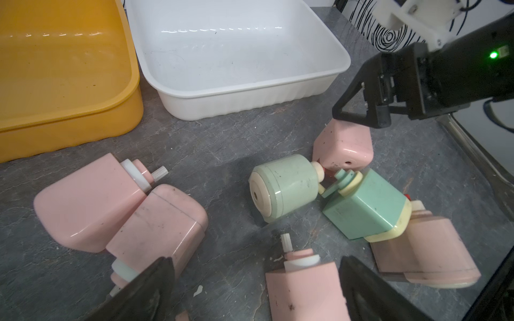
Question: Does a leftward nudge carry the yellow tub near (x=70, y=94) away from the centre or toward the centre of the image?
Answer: Away from the centre.

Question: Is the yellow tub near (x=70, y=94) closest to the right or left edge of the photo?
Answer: Left.

